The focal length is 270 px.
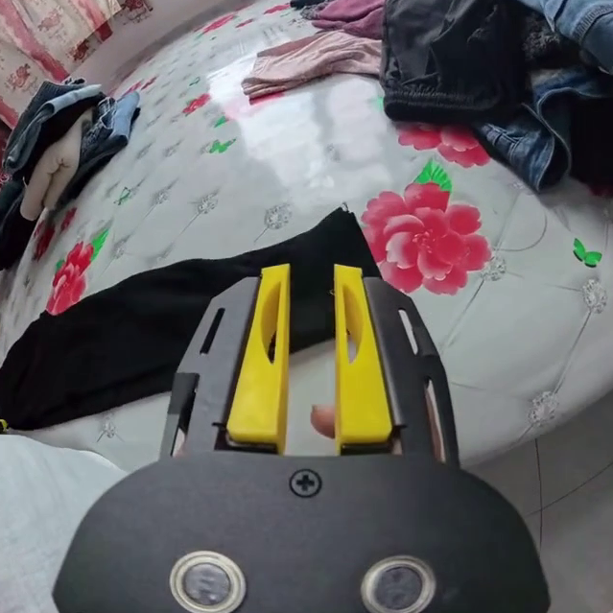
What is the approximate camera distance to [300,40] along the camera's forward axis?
408 mm

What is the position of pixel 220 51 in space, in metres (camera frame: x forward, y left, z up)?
(0.572, 0.269, 0.790)

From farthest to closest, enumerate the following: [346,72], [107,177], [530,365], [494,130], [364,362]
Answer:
[107,177], [346,72], [494,130], [530,365], [364,362]

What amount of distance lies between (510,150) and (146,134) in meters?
0.74

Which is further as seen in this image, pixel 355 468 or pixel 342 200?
pixel 342 200

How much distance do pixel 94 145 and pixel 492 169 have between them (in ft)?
2.90

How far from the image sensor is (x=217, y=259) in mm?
291

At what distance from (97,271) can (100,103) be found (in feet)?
2.06

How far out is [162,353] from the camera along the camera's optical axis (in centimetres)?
28.2

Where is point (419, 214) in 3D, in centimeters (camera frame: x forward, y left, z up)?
(25.0, -11.6, 9.1)

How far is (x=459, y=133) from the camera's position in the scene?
0.26 metres

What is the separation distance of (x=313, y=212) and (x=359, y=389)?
0.25 metres

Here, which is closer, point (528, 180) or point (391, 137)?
point (528, 180)

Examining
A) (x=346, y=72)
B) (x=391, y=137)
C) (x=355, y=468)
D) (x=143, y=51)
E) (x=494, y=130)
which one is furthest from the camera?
(x=143, y=51)

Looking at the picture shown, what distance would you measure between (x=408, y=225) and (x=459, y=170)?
0.10 metres

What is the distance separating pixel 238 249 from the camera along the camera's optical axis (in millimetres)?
302

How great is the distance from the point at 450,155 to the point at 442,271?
149 mm

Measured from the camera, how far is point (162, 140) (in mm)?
462

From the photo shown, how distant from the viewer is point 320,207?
28.7 centimetres

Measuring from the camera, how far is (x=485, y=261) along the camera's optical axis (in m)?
0.22

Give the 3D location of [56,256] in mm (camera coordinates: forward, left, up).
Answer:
(487, 625, 104)

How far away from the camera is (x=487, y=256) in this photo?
0.22 metres

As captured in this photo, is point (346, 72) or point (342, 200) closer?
point (342, 200)
